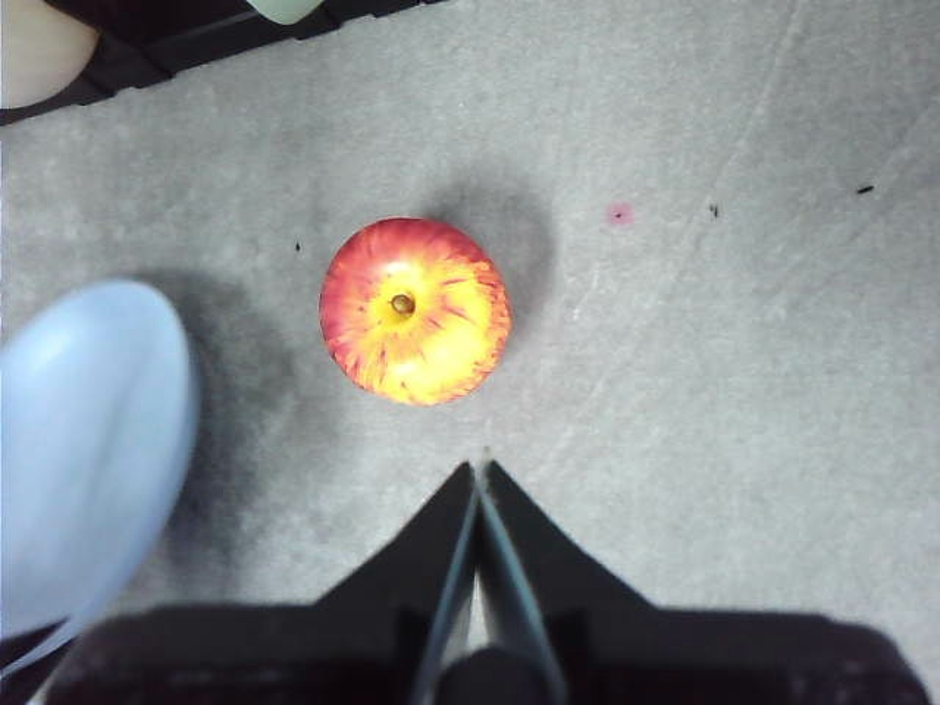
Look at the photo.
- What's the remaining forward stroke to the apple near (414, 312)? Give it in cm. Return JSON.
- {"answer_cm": 12.2}
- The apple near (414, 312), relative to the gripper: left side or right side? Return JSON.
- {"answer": "left"}
